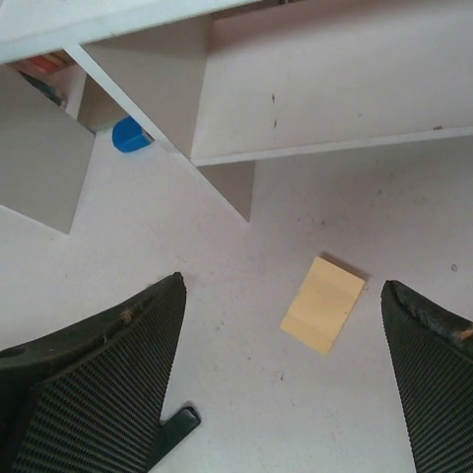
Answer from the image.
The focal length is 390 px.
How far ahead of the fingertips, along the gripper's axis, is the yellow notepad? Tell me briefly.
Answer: Looks like 0.102 metres.
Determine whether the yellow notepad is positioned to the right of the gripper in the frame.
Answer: yep
